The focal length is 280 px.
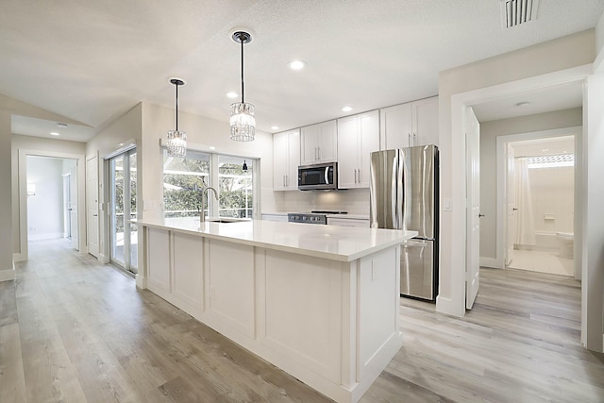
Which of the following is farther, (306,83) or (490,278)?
(490,278)

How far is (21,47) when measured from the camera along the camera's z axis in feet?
8.00

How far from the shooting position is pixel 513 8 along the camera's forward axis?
1885 millimetres

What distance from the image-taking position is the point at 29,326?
252 cm

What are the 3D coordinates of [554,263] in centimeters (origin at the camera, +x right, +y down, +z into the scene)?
(426, 105, 473)

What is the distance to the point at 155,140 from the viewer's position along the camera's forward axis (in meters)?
3.80

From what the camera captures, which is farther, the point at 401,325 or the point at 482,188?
the point at 482,188

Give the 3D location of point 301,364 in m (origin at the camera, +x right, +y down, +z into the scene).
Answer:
(0.00, 1.01, 1.73)

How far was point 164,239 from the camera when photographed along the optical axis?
3.10m

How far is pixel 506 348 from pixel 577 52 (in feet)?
7.69

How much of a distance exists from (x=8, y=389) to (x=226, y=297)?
133 cm

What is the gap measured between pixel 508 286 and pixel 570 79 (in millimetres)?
2530

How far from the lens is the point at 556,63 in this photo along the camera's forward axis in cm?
226

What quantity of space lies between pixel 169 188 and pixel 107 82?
1537mm

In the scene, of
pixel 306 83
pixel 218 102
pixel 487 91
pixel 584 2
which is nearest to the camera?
pixel 584 2

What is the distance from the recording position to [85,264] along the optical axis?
16.1ft

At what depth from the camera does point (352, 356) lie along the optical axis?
1.54m

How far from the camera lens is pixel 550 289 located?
3453mm

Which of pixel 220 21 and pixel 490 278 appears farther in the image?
pixel 490 278

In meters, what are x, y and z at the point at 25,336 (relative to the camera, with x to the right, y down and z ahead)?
(-2.29, 1.12, 2.32)

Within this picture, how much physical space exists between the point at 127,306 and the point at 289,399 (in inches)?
88.6

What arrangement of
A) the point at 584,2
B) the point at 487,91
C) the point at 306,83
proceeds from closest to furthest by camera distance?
1. the point at 584,2
2. the point at 487,91
3. the point at 306,83

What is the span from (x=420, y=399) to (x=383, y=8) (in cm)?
244
